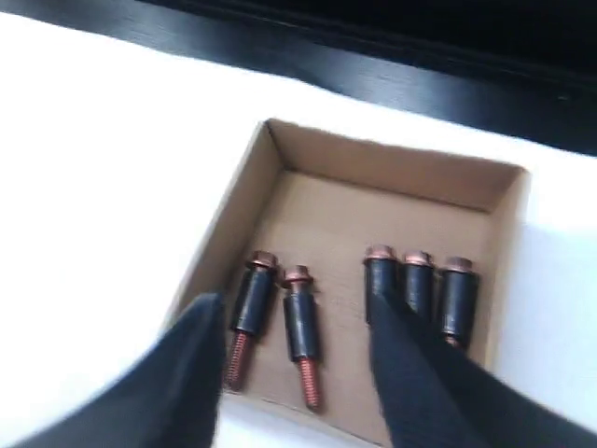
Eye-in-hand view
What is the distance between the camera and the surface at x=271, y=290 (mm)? 240 mm
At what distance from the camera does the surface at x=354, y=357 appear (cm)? 22 cm
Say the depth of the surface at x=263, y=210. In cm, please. 26 cm
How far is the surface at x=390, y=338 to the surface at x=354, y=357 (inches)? 5 in
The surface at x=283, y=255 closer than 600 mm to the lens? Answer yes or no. yes
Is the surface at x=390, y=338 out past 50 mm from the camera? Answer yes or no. yes
